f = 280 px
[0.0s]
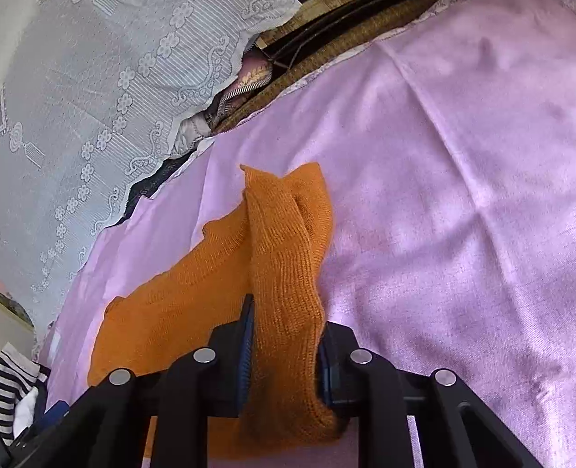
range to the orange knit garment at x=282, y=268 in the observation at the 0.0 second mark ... 0.125 m
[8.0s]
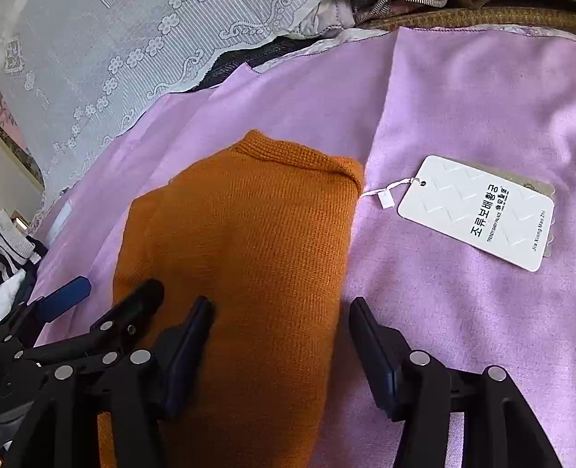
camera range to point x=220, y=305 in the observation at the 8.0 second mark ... 0.110 m
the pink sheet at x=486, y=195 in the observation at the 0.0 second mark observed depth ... 0.121 m
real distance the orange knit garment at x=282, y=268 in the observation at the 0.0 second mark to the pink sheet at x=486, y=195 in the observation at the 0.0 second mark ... 0.114 m
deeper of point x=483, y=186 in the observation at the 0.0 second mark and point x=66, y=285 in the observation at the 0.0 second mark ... point x=66, y=285 in the observation at the 0.0 second mark
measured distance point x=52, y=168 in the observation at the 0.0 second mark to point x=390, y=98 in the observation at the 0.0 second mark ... 0.785 m
